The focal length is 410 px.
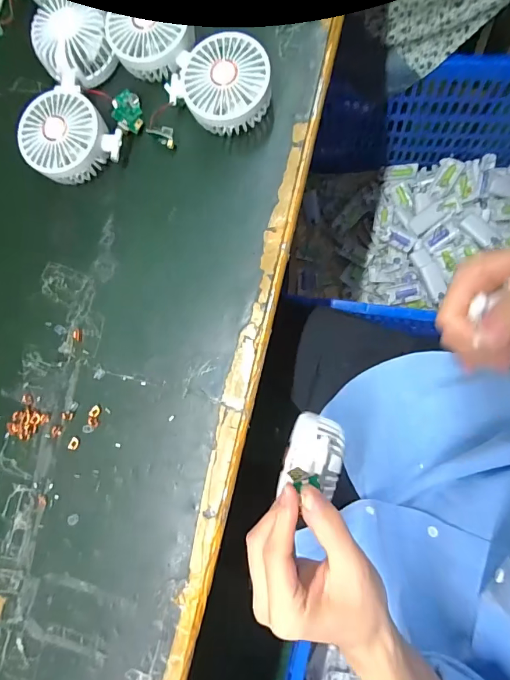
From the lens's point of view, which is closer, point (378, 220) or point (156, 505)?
point (156, 505)

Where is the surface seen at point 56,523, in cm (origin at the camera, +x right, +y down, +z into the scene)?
(-21.0, 19.4, 43.3)

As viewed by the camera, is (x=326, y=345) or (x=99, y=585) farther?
(x=326, y=345)

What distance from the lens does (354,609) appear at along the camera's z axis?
10.33 inches

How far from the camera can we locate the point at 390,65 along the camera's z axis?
0.71 m

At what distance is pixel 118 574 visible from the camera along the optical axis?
423mm

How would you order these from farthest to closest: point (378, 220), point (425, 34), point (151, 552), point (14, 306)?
point (378, 220)
point (425, 34)
point (14, 306)
point (151, 552)

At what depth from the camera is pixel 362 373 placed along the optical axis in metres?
0.50

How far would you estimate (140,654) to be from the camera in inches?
16.04

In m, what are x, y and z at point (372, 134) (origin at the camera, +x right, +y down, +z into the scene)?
(0.252, -0.440, 0.878)

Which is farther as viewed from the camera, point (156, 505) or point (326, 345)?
point (326, 345)

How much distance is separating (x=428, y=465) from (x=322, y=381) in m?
0.15

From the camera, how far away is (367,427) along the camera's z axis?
1.593 feet

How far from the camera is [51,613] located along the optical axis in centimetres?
42.3

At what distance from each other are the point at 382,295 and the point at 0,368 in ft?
2.68

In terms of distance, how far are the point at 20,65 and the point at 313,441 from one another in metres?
0.55

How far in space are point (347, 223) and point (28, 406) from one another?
0.84 m

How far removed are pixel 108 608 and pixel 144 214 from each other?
0.41m

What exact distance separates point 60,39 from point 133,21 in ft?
0.26

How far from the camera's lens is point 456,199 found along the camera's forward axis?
0.93m

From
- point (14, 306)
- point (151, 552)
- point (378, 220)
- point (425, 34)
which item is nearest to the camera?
point (151, 552)

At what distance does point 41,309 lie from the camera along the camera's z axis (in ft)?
1.48

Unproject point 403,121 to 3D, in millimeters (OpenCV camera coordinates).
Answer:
(304, -449, 841)
